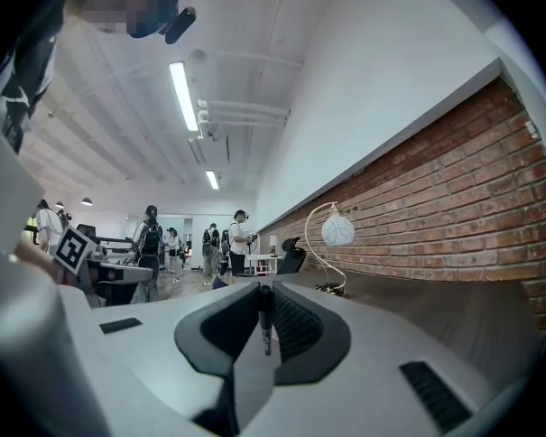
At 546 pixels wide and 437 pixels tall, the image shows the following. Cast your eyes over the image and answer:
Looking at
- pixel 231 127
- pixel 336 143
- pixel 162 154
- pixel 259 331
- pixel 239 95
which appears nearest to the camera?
pixel 259 331

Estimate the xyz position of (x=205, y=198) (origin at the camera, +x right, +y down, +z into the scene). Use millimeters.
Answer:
(-2722, -814, 5096)

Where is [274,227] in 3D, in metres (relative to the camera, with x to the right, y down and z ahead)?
(0.041, 0.193, 3.042)

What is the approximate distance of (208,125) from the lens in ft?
6.162

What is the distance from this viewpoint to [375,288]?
1.672ft

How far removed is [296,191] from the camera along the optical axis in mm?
1587

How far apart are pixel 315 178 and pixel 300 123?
775 mm

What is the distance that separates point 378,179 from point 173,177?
6.330 m

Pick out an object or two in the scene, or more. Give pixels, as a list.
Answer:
- pen [264, 317]

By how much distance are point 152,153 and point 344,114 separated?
15.986 feet

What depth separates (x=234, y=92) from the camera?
1.676 m

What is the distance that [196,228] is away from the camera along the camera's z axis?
4.871 meters

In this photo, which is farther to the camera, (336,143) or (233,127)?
(233,127)

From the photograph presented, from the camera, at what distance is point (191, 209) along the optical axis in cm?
490.0

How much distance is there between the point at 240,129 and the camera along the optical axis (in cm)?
244.8

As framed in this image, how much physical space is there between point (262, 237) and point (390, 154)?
4297 mm

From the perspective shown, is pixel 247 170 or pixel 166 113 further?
pixel 247 170

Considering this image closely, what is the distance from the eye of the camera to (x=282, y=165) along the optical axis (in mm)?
2104
